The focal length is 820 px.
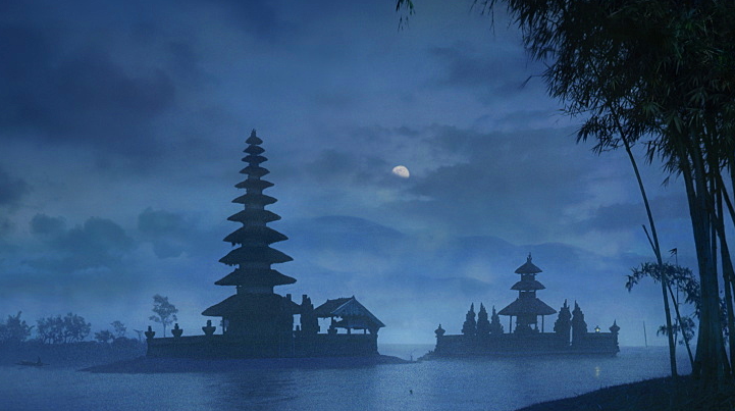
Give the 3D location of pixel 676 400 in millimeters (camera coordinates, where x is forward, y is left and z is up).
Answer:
(10748, -4104, -2589)

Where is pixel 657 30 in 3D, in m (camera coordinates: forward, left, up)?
(9.21, -3.29, 1.99)

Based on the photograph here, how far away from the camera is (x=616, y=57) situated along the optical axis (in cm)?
995

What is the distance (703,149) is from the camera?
1163 centimetres

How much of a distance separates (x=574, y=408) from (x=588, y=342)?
60.2 metres

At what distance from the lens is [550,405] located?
12618 millimetres

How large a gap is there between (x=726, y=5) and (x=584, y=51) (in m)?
1.88

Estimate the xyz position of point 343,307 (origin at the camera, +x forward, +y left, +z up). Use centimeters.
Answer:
(5092, 150, -630)

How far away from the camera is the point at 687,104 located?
9445mm

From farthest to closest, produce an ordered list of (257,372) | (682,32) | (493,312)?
(493,312) → (257,372) → (682,32)

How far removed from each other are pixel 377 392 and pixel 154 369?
20227mm

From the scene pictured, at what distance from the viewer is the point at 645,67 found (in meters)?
9.44

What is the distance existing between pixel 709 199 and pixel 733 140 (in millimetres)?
981

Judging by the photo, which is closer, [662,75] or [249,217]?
[662,75]

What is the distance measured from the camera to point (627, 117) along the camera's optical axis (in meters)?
11.2

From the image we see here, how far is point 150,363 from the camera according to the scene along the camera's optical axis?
152 feet

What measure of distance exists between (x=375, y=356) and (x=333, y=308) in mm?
4103

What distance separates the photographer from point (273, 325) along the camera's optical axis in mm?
48123

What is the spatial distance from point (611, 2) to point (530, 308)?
190 feet

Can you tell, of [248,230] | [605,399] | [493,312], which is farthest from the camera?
[493,312]

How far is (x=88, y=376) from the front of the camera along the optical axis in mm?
43907

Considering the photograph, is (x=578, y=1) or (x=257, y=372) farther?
(x=257, y=372)

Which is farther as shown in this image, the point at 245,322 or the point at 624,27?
the point at 245,322
